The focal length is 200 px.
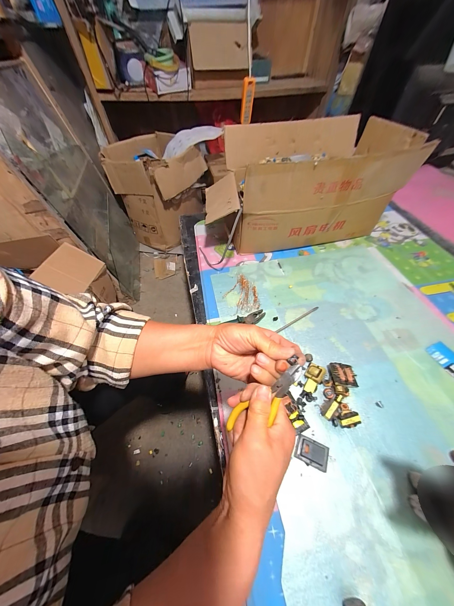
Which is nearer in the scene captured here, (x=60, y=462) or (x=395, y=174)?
(x=60, y=462)

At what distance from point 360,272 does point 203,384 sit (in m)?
0.691

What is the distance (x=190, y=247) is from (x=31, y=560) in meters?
0.758

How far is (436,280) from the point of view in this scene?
639mm

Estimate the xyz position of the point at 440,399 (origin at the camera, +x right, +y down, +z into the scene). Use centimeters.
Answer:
(46.4, 20.8, 42.9)

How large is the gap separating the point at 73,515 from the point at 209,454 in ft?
1.574

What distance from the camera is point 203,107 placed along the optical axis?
1.112 m

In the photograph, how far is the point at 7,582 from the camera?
15.0 centimetres

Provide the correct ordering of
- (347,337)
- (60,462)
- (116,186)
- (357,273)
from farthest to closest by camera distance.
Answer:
1. (116,186)
2. (357,273)
3. (347,337)
4. (60,462)

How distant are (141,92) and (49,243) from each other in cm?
93.6

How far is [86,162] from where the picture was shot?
0.938 m

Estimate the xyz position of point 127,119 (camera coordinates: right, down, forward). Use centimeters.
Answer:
(-52.9, -97.7, 105.3)

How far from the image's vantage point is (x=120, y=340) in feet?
0.887

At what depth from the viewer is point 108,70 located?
0.866m

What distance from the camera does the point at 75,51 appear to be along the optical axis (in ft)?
2.768

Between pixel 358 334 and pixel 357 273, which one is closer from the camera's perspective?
pixel 358 334

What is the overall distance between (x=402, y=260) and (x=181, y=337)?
0.828 meters

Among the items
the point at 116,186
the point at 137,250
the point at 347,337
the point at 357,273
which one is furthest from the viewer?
the point at 137,250

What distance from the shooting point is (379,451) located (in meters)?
0.385

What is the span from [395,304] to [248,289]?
0.431 m

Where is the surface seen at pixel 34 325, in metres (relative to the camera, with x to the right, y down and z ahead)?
(-0.192, 0.022, 0.197)

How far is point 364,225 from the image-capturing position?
726 millimetres

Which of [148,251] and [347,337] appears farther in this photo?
[148,251]
